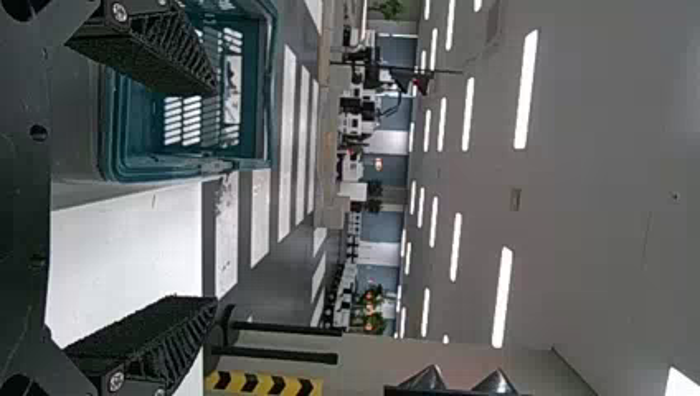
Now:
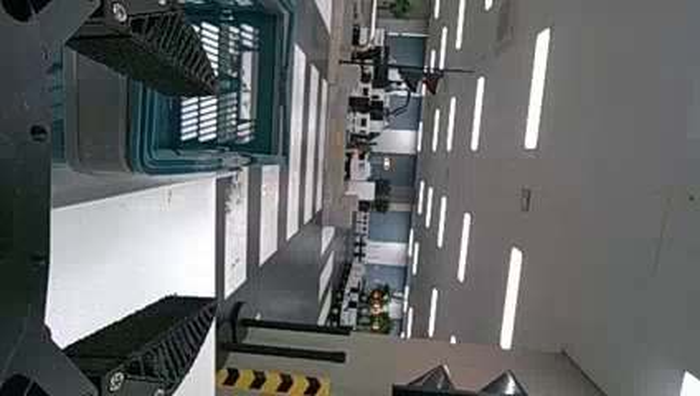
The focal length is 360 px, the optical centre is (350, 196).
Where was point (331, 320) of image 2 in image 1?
[324, 322]
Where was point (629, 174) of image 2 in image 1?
[616, 173]
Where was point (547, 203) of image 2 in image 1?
[536, 203]
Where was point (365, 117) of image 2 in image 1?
[357, 118]
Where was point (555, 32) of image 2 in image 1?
[543, 33]
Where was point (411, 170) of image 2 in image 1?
[403, 171]
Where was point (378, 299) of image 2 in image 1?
[371, 299]
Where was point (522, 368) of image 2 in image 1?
[513, 367]
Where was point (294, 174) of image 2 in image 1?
[285, 175]
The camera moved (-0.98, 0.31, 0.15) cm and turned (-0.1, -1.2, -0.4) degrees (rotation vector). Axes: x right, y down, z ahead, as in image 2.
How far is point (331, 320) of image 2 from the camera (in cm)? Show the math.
Match in image 1: (324, 322)
Lens distortion: small
With the camera's turn undone = (324, 322) rotated by (0.1, 1.2, 0.4) degrees = (331, 321)
Disparity in y = 321 - 320 = 1 px, too small to triangulate
Depth by eye ~ 893.1 cm
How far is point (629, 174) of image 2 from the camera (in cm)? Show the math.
Match in image 1: (616, 173)
Lens distortion: small
With the camera's turn undone = (616, 173) rotated by (0.1, 1.2, 0.4) degrees = (628, 174)
Disparity in x = 628 - 629 = -1 px, too small to triangulate
Depth by eye ~ 237.7 cm
